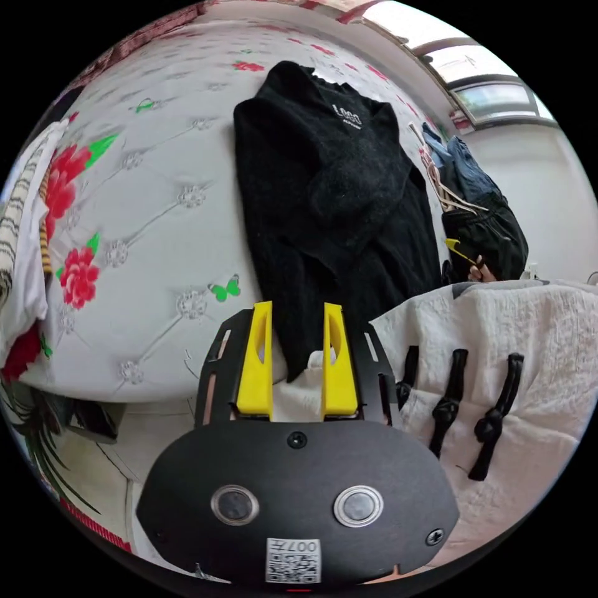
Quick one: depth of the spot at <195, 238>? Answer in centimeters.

Looks like 16.4 centimeters.

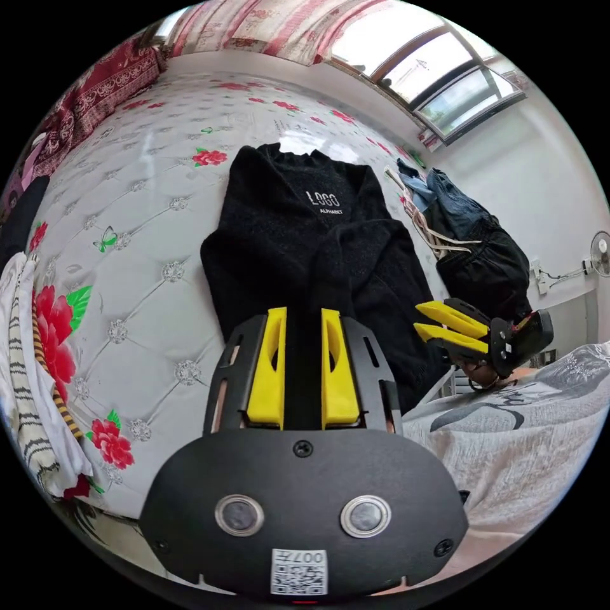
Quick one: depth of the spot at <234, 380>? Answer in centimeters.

Looks like 7.1 centimeters.

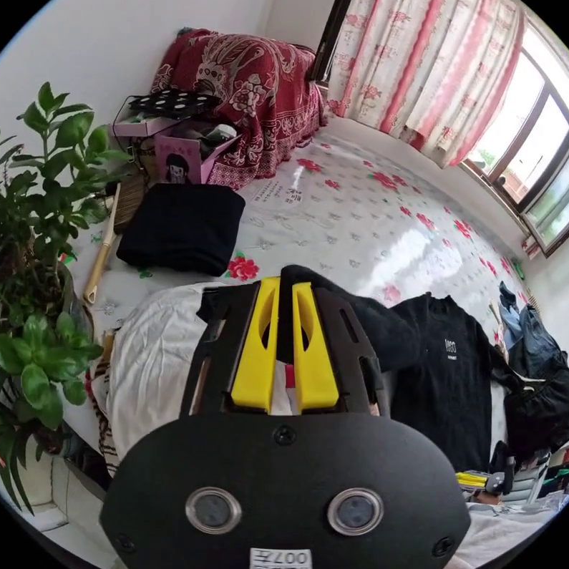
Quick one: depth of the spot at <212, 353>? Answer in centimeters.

Looks like 7.4 centimeters.

